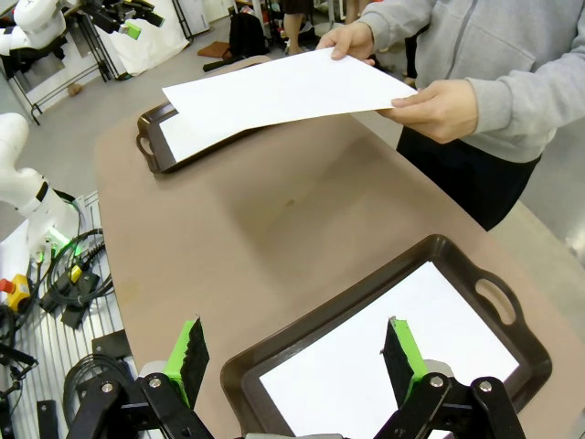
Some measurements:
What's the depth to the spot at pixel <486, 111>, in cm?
34.9 cm, roughly.
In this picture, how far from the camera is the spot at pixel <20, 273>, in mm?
751 mm.
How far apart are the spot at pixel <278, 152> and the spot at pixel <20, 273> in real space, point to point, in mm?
About 857 mm apart.
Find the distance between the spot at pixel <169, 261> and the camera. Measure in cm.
About 55.2 cm.
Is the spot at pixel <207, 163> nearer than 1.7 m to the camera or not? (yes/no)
Yes.
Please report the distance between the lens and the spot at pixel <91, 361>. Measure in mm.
Approximately 586 mm.
